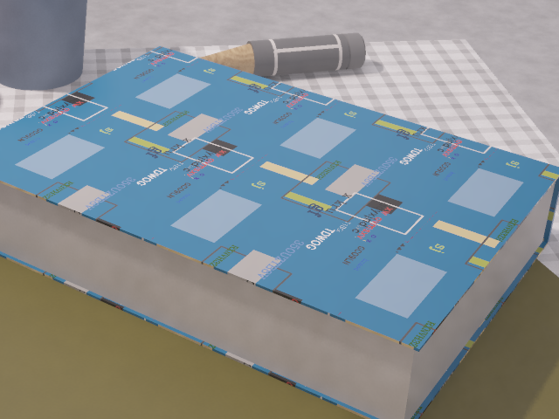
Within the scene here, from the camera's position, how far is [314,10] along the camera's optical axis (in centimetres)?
301.2

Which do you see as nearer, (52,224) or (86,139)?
(52,224)

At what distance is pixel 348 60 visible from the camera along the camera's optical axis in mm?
552

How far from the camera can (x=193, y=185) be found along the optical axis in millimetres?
381

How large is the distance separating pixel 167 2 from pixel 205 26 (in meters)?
0.210

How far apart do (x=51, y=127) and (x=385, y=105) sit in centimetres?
18.4

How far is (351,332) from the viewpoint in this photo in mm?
321

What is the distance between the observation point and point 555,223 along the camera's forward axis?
1.439 feet

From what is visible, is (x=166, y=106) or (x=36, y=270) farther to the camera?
(x=166, y=106)

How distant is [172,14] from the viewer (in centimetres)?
293.2

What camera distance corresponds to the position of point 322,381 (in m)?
0.337

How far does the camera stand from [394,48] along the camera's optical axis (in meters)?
0.590

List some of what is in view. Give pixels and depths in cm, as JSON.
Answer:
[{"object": "marker", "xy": [295, 55], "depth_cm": 54.1}]

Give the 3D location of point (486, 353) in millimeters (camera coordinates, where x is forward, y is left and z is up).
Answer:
(362, -72, -50)

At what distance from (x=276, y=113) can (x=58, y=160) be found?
0.310ft

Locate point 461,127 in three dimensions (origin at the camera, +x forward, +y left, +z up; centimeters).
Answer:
(51.0, -8.9, 4.0)

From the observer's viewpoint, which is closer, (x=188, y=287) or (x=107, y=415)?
(x=107, y=415)

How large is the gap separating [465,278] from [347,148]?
3.60 inches
